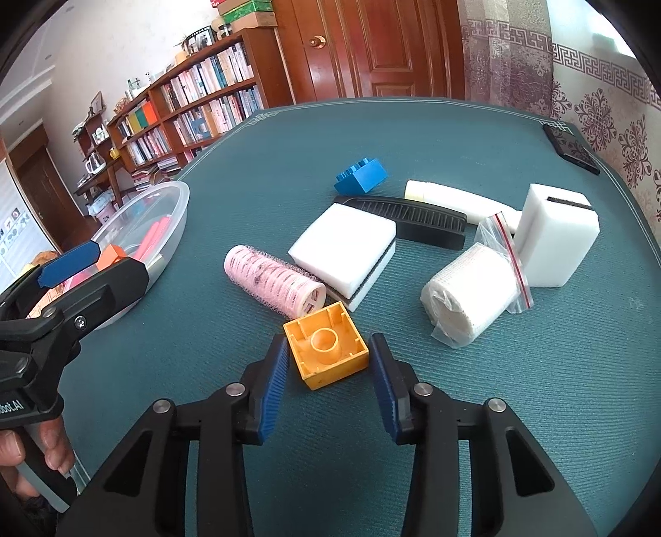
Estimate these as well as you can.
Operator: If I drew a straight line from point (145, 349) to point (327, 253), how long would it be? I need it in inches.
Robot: About 6.4 inches
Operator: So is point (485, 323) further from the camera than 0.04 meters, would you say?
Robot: Yes
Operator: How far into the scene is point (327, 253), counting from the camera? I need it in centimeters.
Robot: About 14.0 centimeters
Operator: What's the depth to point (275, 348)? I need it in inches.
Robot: About 4.1 inches
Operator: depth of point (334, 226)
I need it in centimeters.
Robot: About 15.2 centimeters
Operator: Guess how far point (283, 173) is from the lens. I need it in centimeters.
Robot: About 27.3 centimeters
